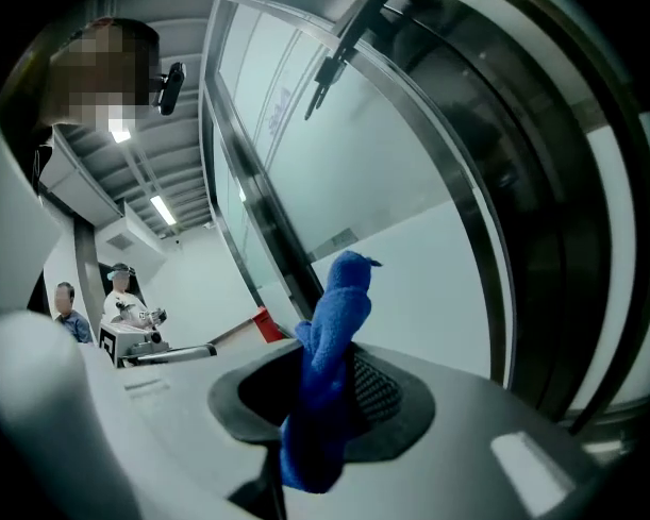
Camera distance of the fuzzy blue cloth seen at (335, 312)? Approximately 9.0cm.
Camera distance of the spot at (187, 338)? Approximately 321.3cm.
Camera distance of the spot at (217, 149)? Approximately 133.1cm.
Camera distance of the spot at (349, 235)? Approximately 45.2cm.
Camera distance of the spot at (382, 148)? Approximately 28.0cm.
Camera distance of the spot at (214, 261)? Approximately 389.3cm.
